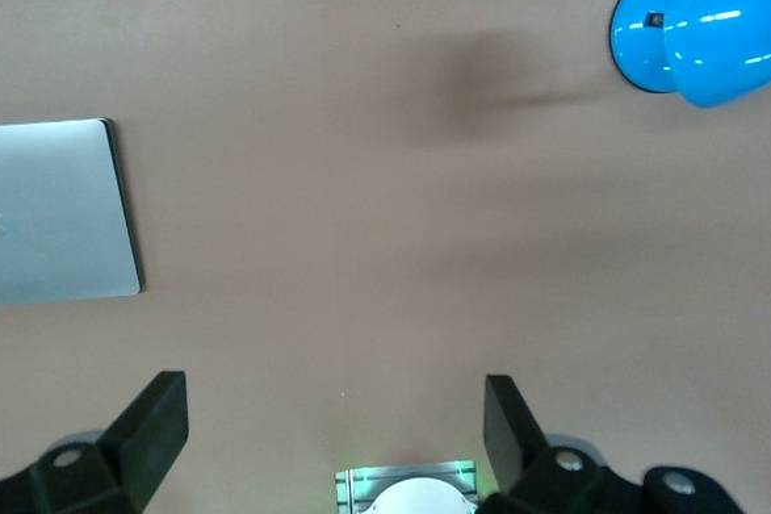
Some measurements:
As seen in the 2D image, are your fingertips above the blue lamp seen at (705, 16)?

No

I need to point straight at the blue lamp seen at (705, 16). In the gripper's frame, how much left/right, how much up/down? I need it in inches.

9 in to the right, then 6 in up

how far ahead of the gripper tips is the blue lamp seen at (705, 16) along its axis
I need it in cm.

Approx. 20 cm

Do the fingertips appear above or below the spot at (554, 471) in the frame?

Above

